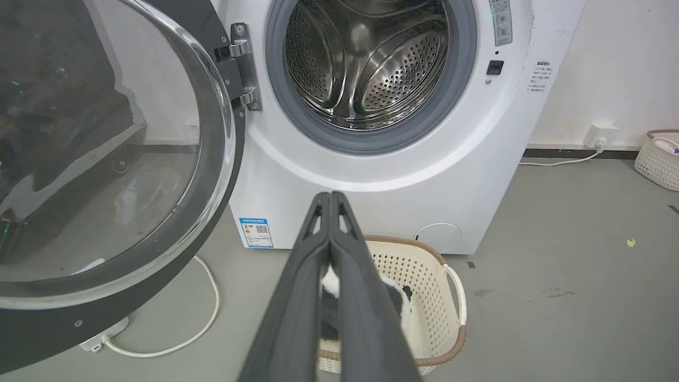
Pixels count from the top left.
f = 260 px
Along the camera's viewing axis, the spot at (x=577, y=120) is 984 millimeters out.
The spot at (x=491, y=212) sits 574 millimeters from the camera.
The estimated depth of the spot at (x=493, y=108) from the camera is 453 millimeters.
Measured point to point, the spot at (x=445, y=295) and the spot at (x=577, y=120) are 1008 millimeters apart.
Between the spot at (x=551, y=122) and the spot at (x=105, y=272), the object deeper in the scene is the spot at (x=551, y=122).
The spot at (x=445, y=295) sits 479 millimeters from the camera.
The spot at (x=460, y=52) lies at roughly 404 millimeters from the camera.
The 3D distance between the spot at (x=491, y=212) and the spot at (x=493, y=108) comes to 241 millimeters.
